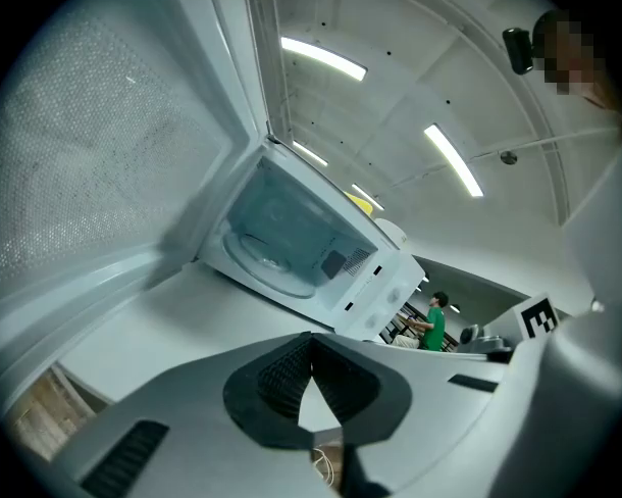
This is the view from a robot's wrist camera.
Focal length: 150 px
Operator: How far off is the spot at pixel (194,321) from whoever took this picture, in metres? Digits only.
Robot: 0.151
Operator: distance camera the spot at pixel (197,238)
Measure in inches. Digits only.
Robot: 7.5
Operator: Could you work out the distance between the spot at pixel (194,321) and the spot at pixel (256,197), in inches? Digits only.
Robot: 15.7
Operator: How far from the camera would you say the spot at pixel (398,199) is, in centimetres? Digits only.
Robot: 358.5
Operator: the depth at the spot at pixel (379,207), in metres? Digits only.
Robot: 4.212
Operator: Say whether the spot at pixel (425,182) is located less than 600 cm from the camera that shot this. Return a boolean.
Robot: True
